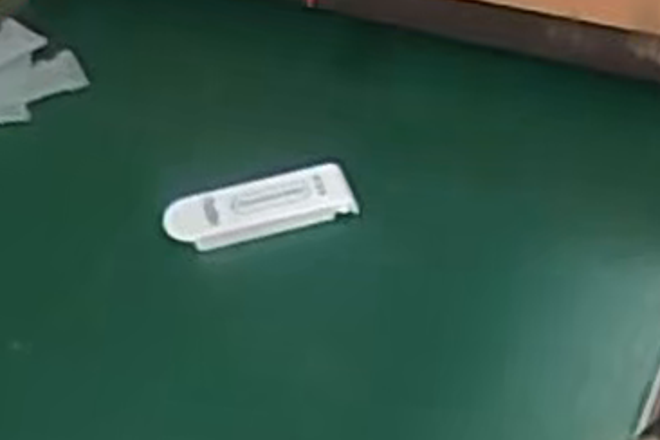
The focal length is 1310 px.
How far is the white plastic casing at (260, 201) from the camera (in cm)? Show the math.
Edges: (163, 230), (350, 185)
True size ≈ 6.0 cm
Size in pixels = √((350 - 163)² + (230 - 185)²) = 192 px
Distance = focal length · true size / size in pixels = 1310 · 6.0 / 192 = 40.9 cm
